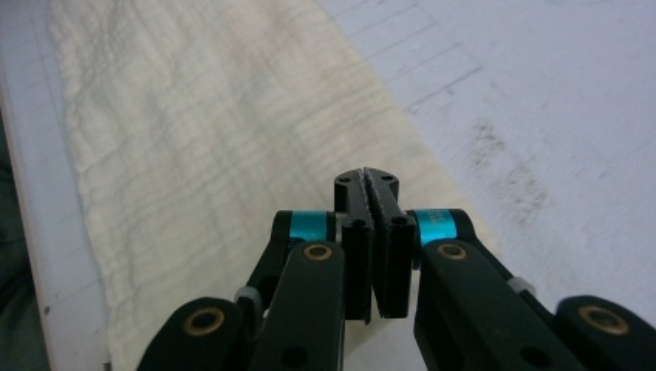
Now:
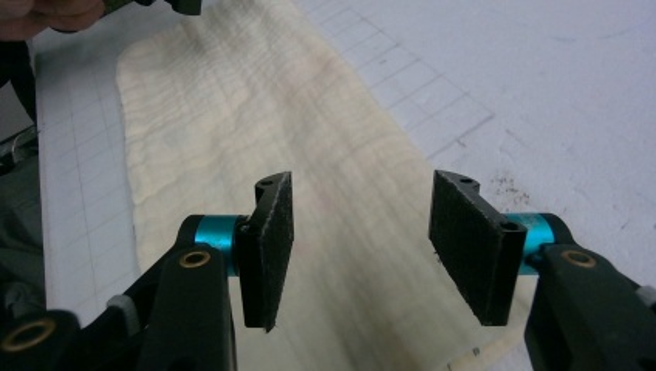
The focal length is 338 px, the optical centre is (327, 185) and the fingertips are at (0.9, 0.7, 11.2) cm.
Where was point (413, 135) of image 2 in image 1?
[405, 79]
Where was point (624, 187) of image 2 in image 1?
[583, 141]
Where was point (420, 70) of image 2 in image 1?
[416, 15]
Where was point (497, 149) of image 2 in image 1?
[481, 99]
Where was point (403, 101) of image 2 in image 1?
[397, 45]
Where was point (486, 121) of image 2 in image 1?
[474, 72]
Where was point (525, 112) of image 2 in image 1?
[512, 65]
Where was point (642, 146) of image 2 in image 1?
[604, 107]
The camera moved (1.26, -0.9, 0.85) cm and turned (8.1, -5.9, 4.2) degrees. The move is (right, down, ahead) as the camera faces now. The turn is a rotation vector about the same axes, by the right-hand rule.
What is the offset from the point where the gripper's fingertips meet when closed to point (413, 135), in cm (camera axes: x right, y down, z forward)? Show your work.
Same point in image 1: (405, 79)
Lens distortion: small
With the camera's turn undone = (405, 79) rotated by (-8.1, 5.9, -4.2) degrees = (433, 121)
Parallax in x = 433 − 413 = 20 px
Pixels from centre = 433 − 327 = 106 px
Depth = (focal length × move right − pixels from centre × move ahead) / parallax = (338 × 1.26 − 106 × 0.85) / 20 = (425.88 − 90.1) / 20 = 335.78 / 20 = 16.8 cm
Right of the camera = (x − centre x) × depth / focal length = (413 − 327) × 16.8 / 338 = 4.3 cm
Down from the camera = (y − centre y) × depth / focal length = (135 − 185) × 16.8 / 338 = -2.5 cm
From the fingertips = (right, down, depth) − fingertips = (4.3, -2.5, 16.8) − (0.9, 0.7, 11.2) = (3.4, -3.2, 5.6) cm
Between the fingers? no
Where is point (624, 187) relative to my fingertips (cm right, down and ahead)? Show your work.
Same point in image 1: (583, 141)
Lens distortion: small
With the camera's turn undone = (583, 141) rotated by (-8.1, 5.9, -4.2) degrees = (636, 166)
Parallax in y = 166 − 187 = -21 px
Pixels from centre = 166 − 185 = -19 px
Depth = (focal length × move down − pixels from centre × move ahead) / parallax = (338 × (-0.9) − (-19) × 0.85) / (-21) = (-304.2 − (-16.15)) / (-21) = -288.05 / (-21) = 13.7 cm
Right of the camera ≈ 12.2 cm
Down from the camera ≈ 0.1 cm
From the fingertips = (right, down, depth) − fingertips = (12.2, 0.1, 13.7) − (0.9, 0.7, 11.2) = (11.3, -0.6, 2.5) cm
Between the fingers? no
